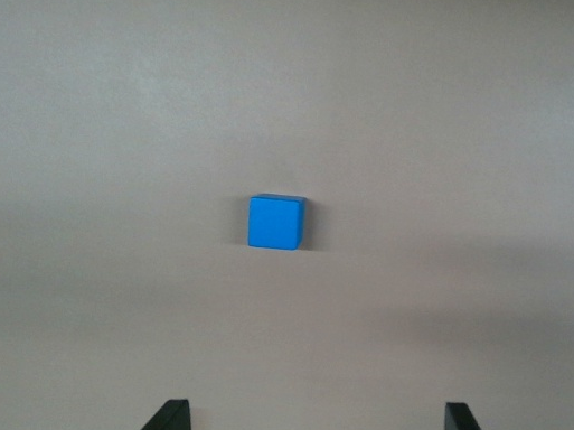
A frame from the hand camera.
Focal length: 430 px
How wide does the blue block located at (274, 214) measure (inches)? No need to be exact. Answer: About 2 inches.
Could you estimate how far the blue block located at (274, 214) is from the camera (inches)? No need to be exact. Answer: Roughly 17 inches.
